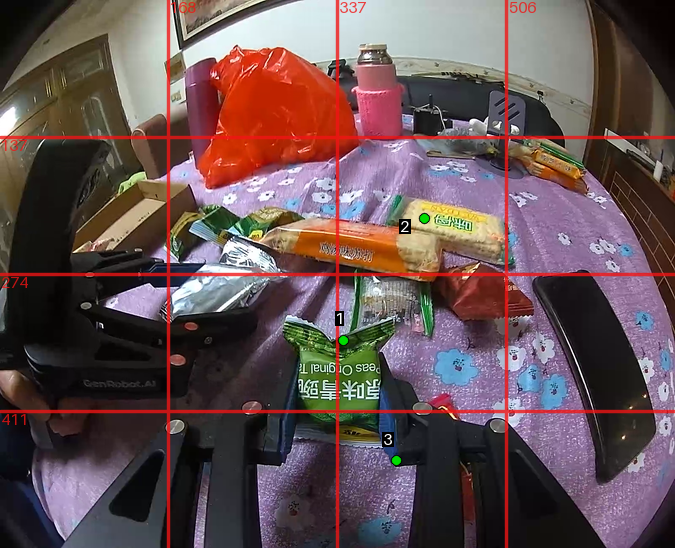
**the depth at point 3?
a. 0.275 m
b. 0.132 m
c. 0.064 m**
c

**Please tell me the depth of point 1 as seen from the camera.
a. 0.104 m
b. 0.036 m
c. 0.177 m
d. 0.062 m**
a

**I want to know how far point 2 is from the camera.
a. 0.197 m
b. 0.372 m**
a

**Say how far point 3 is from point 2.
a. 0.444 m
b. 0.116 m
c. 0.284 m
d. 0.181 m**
d

